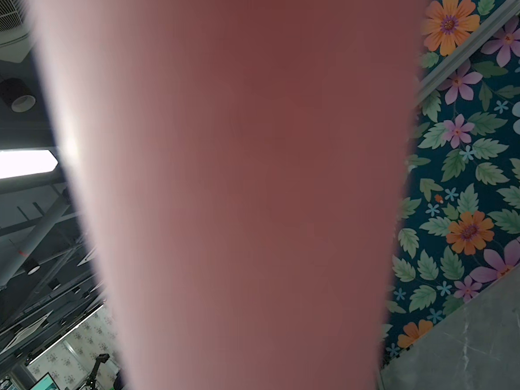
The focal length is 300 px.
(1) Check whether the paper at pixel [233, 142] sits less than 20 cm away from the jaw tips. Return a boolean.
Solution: True
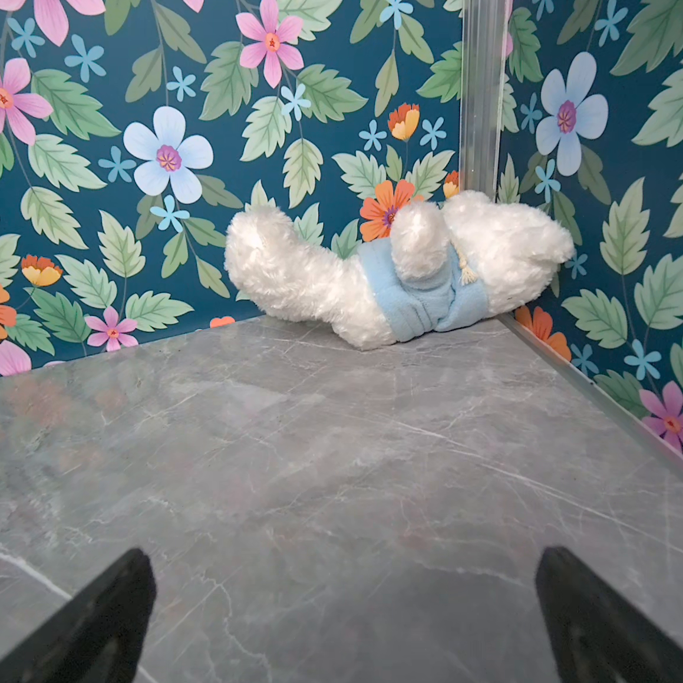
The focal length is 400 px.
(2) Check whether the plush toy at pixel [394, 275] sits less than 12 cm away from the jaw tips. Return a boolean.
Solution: False
